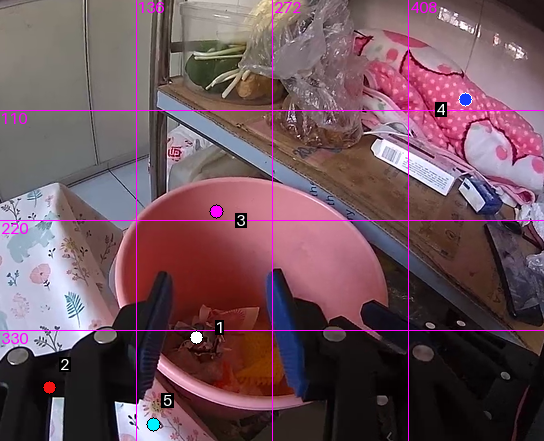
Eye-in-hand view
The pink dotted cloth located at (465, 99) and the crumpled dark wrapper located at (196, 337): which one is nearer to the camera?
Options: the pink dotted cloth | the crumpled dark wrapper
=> the crumpled dark wrapper
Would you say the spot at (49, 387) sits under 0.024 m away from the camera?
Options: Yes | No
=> No
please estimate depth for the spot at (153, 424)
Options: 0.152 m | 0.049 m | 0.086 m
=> 0.152 m
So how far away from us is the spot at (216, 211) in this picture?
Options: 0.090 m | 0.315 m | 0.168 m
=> 0.315 m
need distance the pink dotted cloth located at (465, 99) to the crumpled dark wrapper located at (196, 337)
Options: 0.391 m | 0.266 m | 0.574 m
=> 0.574 m
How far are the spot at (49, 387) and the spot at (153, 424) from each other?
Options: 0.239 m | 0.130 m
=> 0.130 m
